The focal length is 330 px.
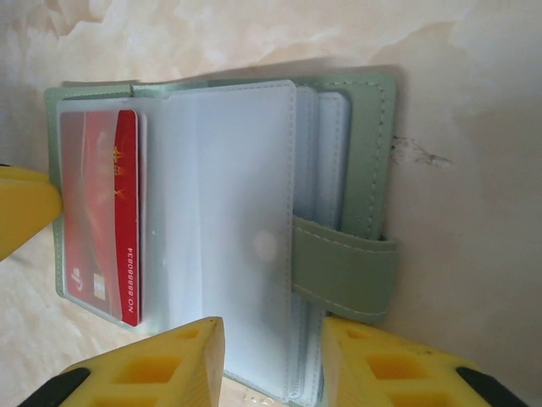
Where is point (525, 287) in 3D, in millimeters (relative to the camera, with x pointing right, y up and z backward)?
(59, -19, -76)

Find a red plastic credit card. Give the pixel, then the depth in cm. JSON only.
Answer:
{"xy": [100, 213], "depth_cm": 14.0}

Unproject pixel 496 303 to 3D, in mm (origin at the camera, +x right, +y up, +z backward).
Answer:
(54, -23, -80)

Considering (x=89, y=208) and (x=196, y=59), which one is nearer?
(x=196, y=59)

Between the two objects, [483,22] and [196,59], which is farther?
[196,59]

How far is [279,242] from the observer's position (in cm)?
9.4

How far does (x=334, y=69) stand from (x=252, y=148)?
0.03m

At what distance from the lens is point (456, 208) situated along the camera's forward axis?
0.08 m

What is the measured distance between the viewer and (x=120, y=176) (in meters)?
0.13

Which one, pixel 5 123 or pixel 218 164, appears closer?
pixel 218 164

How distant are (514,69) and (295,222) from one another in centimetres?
6.1

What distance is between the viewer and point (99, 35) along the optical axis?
0.467ft

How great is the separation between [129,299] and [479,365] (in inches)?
4.86

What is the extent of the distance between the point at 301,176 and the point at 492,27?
5.5 cm

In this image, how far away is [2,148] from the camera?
202 millimetres

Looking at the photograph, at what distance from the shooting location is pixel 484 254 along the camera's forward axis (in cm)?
8.0

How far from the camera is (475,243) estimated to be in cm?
8.0

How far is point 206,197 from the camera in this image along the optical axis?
0.11 meters
